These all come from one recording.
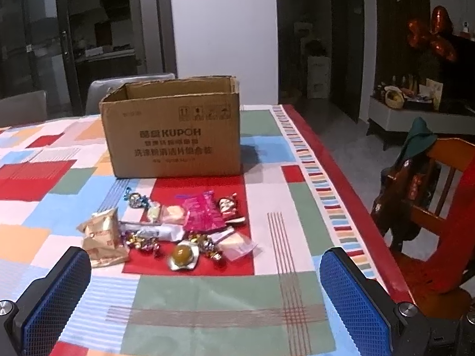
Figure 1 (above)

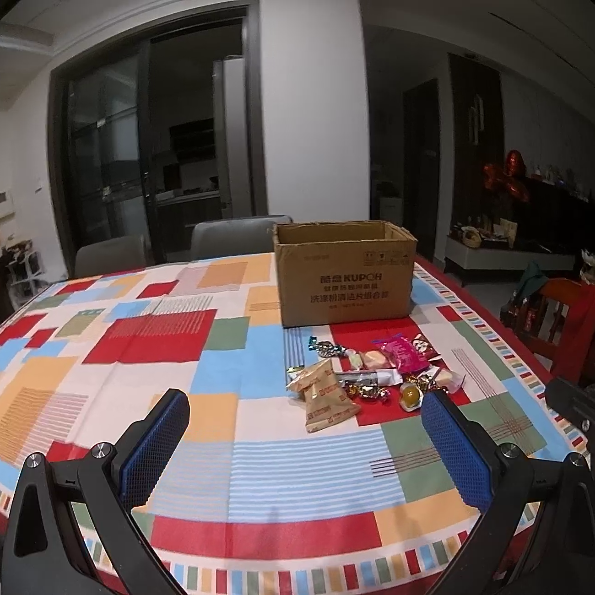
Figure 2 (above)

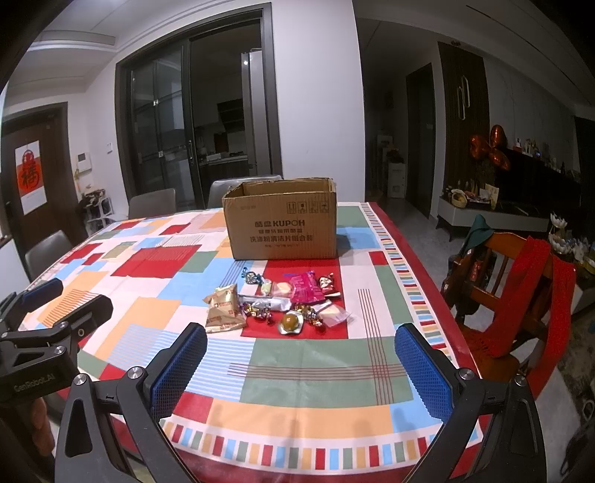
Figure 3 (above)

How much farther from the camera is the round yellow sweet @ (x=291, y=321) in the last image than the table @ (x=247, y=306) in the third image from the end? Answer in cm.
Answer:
6.4 cm
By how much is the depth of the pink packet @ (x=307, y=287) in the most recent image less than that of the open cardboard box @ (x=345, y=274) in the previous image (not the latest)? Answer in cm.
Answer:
7.1 cm
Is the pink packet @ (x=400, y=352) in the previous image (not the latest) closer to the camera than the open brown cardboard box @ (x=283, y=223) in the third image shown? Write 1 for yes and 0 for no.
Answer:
1
